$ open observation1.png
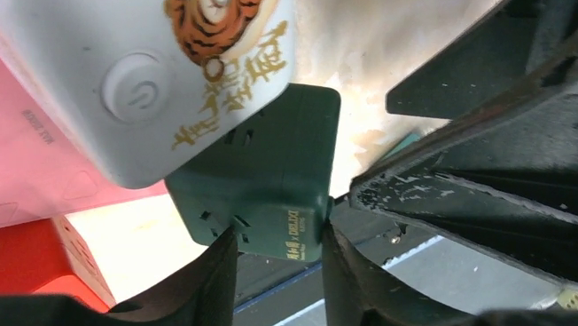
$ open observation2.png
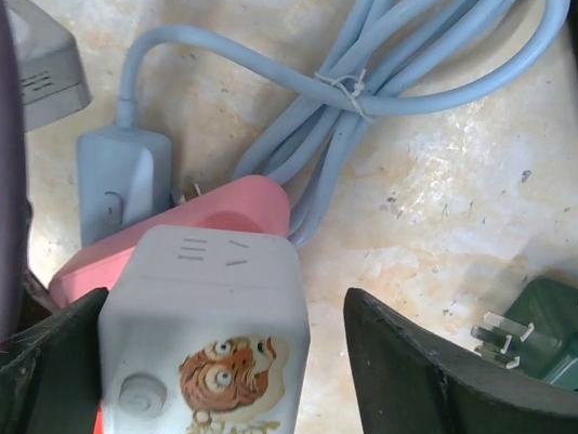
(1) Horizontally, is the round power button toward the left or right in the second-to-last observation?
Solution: left
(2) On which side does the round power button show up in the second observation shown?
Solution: left
